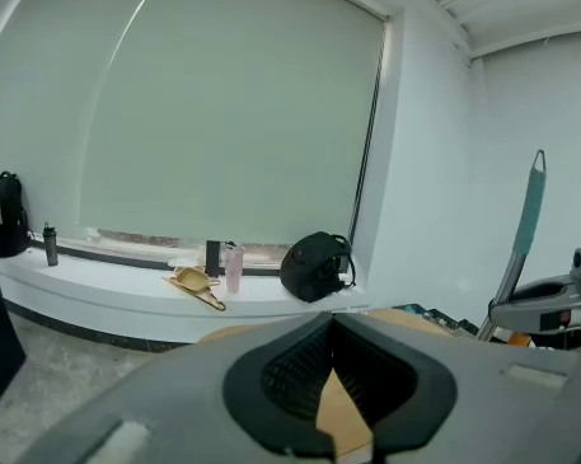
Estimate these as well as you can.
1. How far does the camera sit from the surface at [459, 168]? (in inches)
46.3 in from the camera.
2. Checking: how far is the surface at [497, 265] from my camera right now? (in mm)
Depth: 1000 mm.
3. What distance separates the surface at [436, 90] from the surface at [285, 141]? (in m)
1.244 m or so.
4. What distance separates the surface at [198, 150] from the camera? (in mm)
954 mm, roughly.
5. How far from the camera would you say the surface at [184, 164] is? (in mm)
I'd say 954 mm.
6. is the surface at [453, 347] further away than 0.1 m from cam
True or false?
False.
